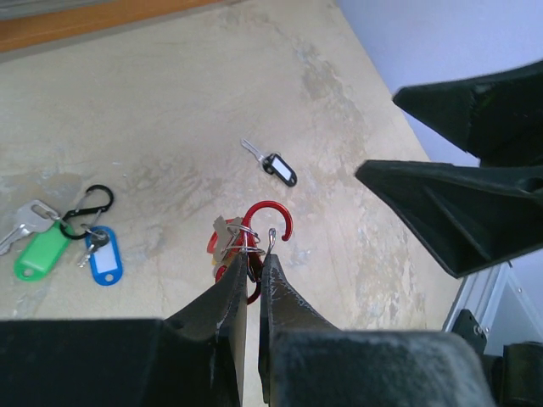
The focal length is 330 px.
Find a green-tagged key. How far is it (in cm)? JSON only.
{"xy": [36, 260], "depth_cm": 23.8}
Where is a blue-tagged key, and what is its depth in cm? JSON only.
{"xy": [106, 266], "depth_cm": 26.4}
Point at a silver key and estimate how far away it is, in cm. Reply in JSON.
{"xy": [35, 216], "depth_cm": 24.5}
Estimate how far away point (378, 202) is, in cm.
48.0
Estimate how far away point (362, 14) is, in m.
0.551
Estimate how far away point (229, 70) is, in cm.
38.3
